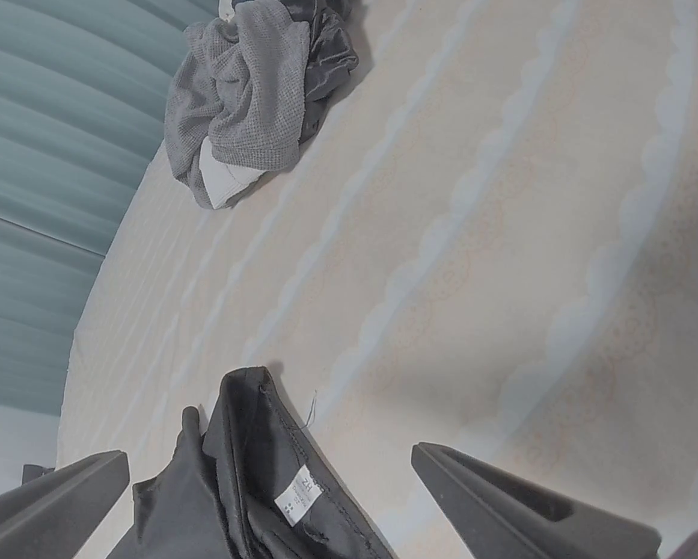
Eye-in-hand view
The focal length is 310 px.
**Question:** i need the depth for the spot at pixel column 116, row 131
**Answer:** 1091 mm

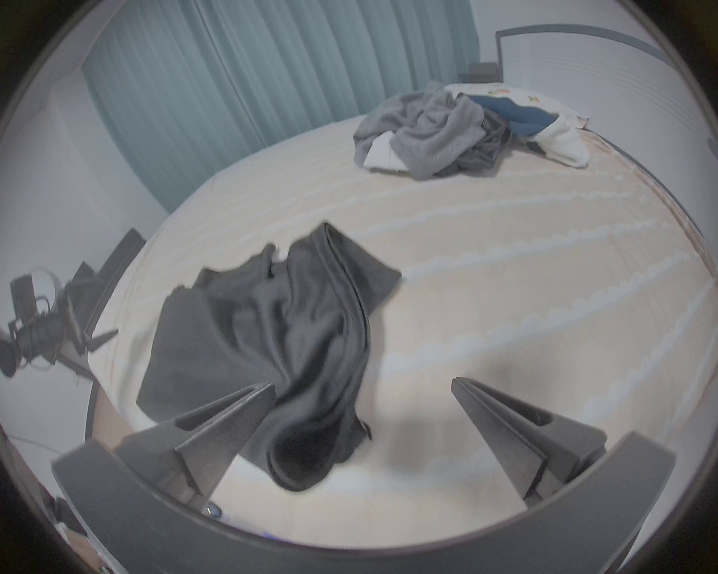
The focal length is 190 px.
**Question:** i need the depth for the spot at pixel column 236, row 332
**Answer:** 154 mm

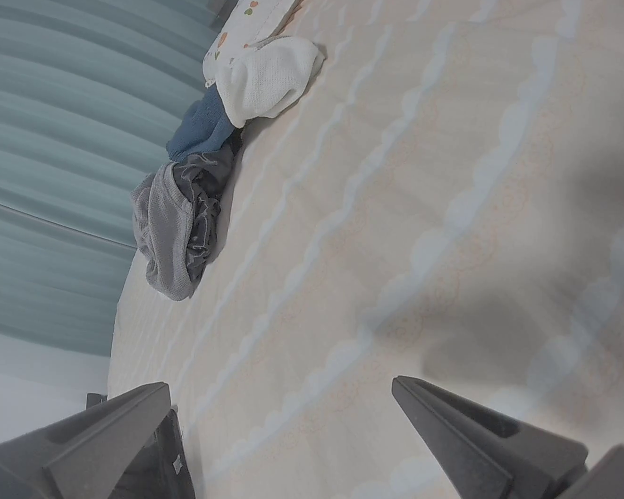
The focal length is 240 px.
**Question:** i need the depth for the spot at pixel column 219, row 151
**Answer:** 335 mm

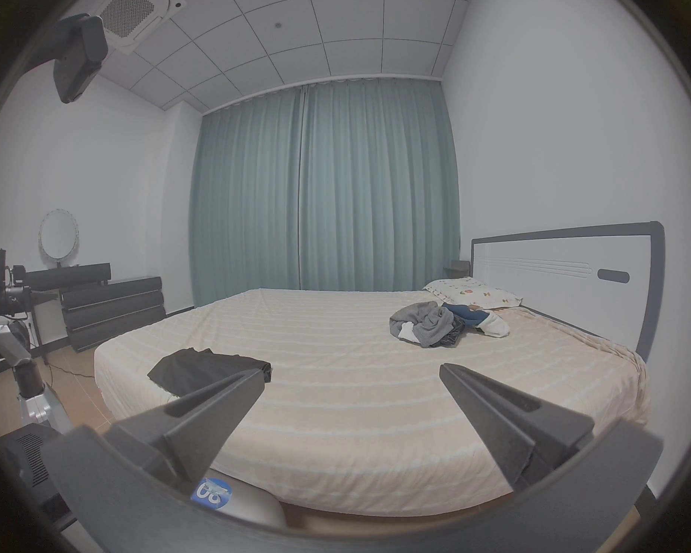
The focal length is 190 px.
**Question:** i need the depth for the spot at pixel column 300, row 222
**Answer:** 1990 mm

